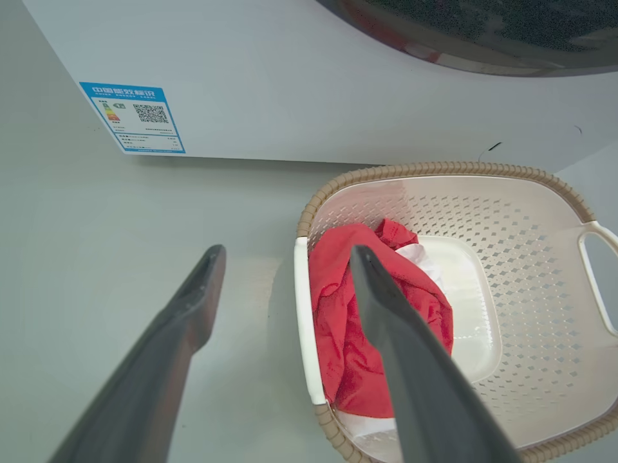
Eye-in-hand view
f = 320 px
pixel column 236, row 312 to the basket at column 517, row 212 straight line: 13 inches
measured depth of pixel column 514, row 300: 14 inches
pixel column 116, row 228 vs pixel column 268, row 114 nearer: Pixel column 268, row 114
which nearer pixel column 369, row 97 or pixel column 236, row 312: Pixel column 369, row 97
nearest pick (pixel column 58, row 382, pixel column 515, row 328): Pixel column 58, row 382
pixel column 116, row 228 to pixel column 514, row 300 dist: 18 inches
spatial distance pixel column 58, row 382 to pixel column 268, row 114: 13 inches
